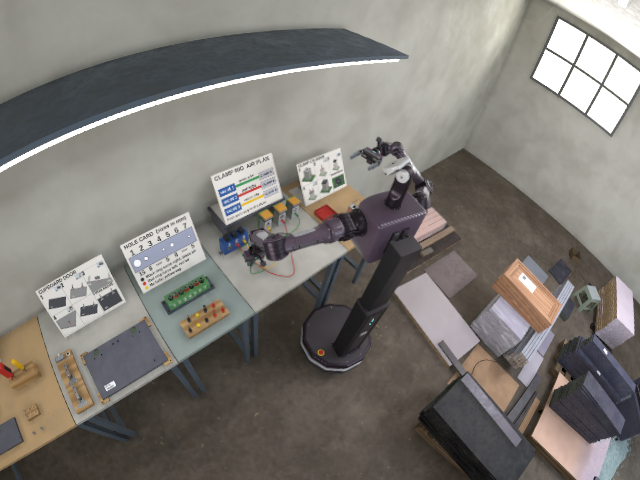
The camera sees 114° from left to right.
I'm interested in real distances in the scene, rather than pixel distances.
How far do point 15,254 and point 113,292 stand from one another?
1.883ft

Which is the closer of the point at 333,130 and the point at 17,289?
the point at 17,289

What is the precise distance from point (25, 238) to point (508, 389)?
364.2 centimetres

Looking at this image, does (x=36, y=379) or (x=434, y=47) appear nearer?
(x=36, y=379)

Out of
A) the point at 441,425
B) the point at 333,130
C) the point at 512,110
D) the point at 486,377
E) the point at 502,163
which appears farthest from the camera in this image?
the point at 502,163

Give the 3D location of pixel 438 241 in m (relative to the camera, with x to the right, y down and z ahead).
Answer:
(1.324, 0.017, 3.423)

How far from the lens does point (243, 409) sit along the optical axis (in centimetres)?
201.8

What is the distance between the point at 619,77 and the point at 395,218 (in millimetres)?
4568

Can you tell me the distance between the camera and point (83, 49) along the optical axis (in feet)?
2.612

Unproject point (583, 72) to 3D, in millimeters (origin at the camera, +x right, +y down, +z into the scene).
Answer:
(3727, -2369, 3011)

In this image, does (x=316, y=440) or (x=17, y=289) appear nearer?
(x=17, y=289)

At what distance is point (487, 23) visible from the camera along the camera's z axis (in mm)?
2726

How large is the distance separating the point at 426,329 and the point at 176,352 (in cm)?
207.3

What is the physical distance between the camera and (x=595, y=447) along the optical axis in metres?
1.847

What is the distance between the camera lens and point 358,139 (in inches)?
102.36

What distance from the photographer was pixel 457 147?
489.6cm

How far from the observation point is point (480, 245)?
3.572 meters

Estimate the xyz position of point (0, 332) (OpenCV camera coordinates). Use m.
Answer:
(-1.809, 0.524, 1.116)

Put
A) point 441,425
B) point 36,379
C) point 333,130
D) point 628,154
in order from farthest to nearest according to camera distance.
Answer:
point 628,154 → point 333,130 → point 441,425 → point 36,379

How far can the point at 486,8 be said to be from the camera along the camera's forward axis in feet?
8.159

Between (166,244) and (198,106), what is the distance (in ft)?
2.429

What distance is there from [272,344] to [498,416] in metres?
1.805

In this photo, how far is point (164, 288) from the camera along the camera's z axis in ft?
5.262
